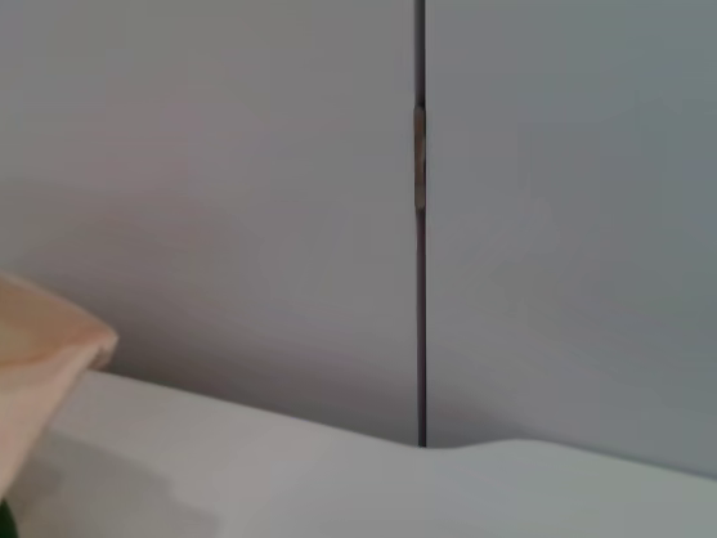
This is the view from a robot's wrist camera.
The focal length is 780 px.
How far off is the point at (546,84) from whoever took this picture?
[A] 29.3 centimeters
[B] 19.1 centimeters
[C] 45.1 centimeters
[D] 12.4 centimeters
[A] 29.3 centimeters
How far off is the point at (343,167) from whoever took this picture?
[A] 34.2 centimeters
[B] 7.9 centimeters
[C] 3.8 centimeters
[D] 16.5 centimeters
[A] 34.2 centimeters
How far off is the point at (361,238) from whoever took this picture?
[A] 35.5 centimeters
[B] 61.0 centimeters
[A] 35.5 centimeters
